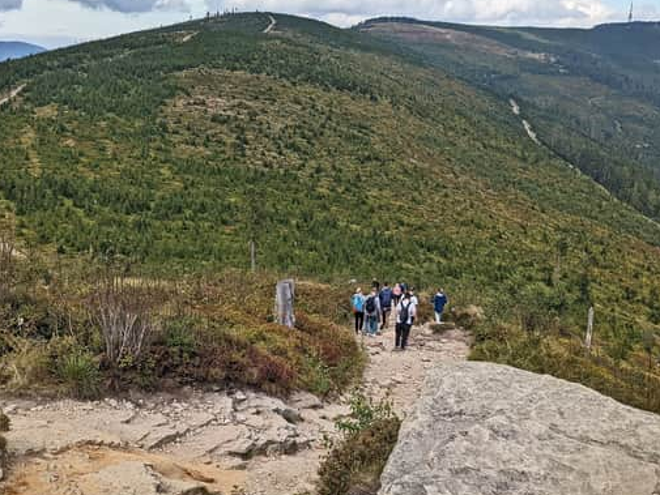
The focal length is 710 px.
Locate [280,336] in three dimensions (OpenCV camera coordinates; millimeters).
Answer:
(-922, 1639, 13043)

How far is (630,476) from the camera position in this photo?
14.4 ft

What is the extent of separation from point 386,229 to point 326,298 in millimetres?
20956

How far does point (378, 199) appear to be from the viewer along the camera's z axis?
4678cm

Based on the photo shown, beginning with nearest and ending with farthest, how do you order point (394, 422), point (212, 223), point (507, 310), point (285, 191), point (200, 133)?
point (394, 422)
point (507, 310)
point (212, 223)
point (285, 191)
point (200, 133)

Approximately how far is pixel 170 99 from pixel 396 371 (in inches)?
1955

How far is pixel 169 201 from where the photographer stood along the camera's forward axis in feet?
118

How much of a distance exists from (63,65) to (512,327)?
62.6 metres

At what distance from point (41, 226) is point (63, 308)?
2047cm

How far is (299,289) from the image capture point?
66.2ft

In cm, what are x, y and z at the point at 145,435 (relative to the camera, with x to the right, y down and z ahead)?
(-221, 225, 832)

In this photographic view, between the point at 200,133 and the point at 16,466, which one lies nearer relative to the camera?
the point at 16,466

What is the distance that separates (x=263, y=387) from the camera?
10374 millimetres

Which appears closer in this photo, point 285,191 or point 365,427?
point 365,427

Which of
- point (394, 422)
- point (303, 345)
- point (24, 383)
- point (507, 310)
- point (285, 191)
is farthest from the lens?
point (285, 191)

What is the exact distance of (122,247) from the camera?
92.9ft

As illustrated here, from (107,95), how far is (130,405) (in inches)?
2021

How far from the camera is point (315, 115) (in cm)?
6381

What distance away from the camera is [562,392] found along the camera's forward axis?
18.1ft

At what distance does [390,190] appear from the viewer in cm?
5006

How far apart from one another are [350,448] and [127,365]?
4.25 meters

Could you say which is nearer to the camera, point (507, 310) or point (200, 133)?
point (507, 310)

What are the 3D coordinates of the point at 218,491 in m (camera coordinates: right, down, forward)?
(-1.13, 2.48, 7.08)
